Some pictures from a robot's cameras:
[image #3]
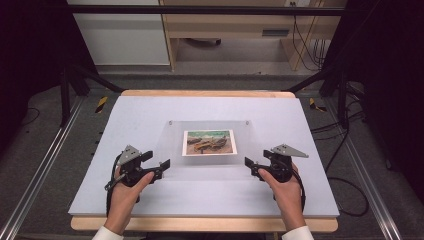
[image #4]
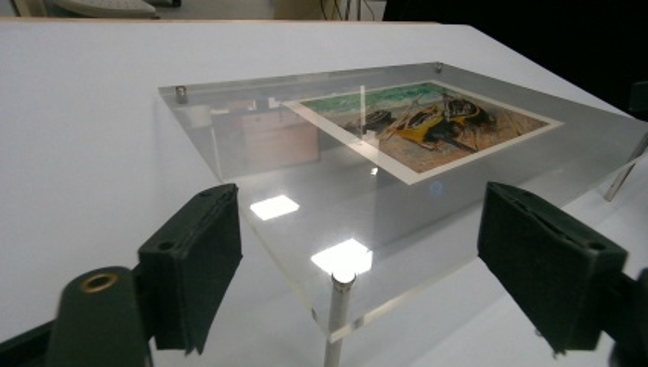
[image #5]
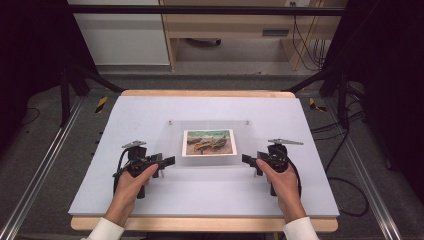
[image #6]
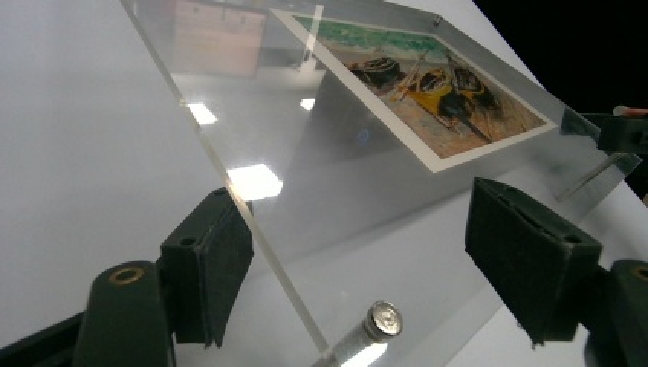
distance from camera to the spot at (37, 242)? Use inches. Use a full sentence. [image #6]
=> Seen from the camera, the spot at (37, 242) lies at a depth of 4.0 inches.
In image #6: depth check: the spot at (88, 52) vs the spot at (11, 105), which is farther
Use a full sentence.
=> Between the spot at (88, 52) and the spot at (11, 105), the one lying at greater depth is the spot at (88, 52).
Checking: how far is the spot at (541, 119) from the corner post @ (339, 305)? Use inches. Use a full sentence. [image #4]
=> The spot at (541, 119) and the corner post @ (339, 305) sit about 9.5 inches from each other.
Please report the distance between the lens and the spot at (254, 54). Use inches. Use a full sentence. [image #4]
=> The distance from the camera to the spot at (254, 54) is 13.7 inches.
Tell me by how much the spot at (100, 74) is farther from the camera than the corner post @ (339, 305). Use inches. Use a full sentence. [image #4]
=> Behind the corner post @ (339, 305), at a greater camera distance, sits the spot at (100, 74), by 6.5 inches.
